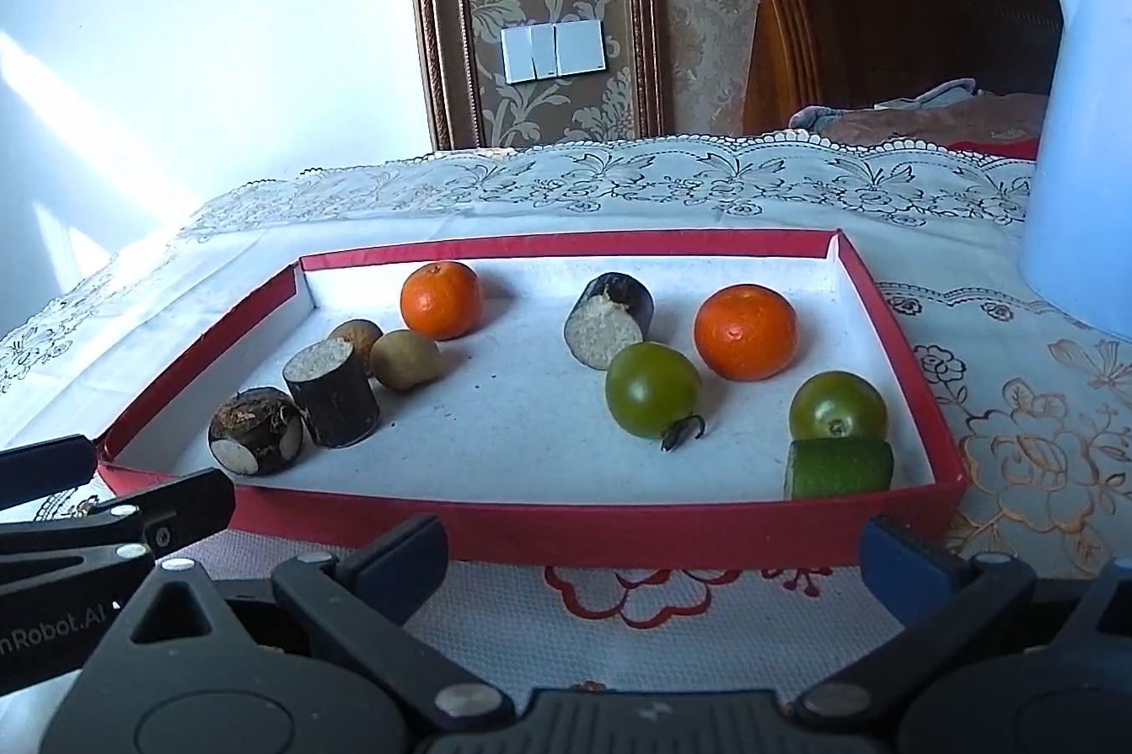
Prompt: Would the large orange at (744, 325) appear on the right or left if this photo were shown mirrored?
Response: Left

Prompt: If the robot turns its camera a little to the right, does the green fruit at (833, 405) move toward the middle of the view?
Response: Yes

